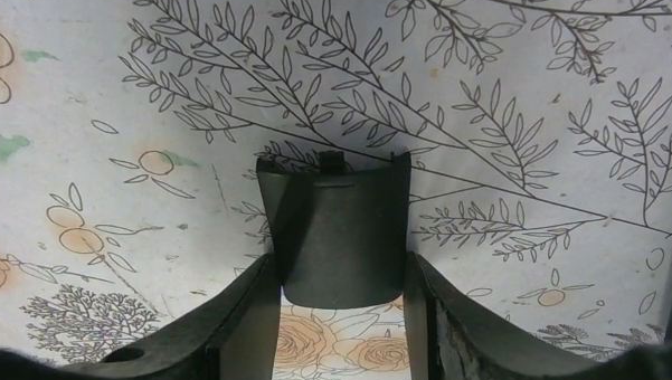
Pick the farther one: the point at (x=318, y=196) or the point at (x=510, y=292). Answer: the point at (x=510, y=292)
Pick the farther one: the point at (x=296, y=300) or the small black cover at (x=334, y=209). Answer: the point at (x=296, y=300)
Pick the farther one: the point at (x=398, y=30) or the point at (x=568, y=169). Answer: the point at (x=568, y=169)
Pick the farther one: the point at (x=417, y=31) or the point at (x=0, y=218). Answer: the point at (x=0, y=218)
